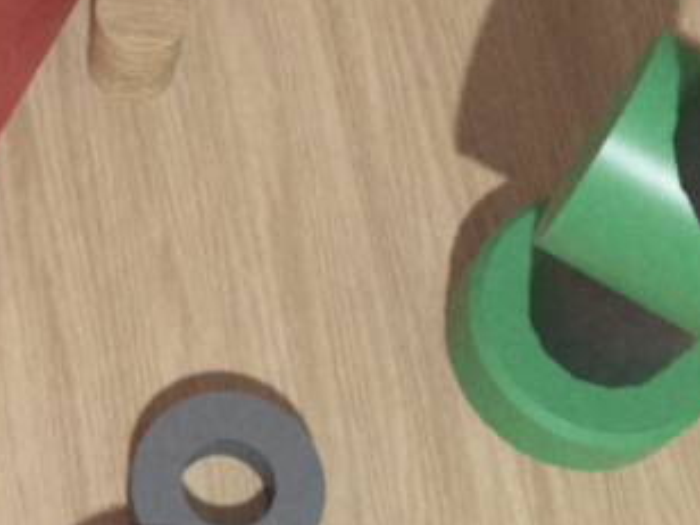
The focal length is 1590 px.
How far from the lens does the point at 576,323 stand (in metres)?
0.53

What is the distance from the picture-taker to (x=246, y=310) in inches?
22.80

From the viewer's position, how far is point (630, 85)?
1.581 feet

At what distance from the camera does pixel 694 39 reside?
67.5 centimetres

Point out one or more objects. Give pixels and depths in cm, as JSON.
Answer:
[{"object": "cylinder", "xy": [137, 37], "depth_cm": 57.1}]

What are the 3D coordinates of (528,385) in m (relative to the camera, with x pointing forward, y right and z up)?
(0.553, 0.061, -0.042)

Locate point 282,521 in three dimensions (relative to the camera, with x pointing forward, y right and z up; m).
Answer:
(0.530, -0.022, -0.087)

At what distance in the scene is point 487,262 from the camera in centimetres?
57.0

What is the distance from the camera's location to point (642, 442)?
55.7 cm

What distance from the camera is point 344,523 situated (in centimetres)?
55.4

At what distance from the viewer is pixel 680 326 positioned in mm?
492
